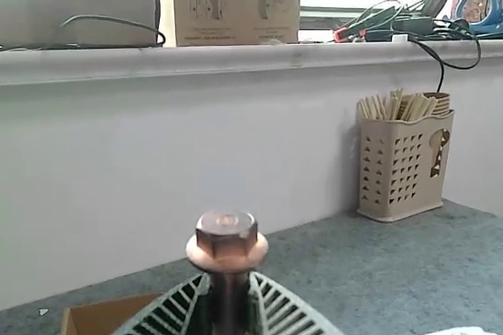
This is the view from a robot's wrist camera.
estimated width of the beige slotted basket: 13 centimetres.
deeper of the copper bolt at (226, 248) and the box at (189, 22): The box.
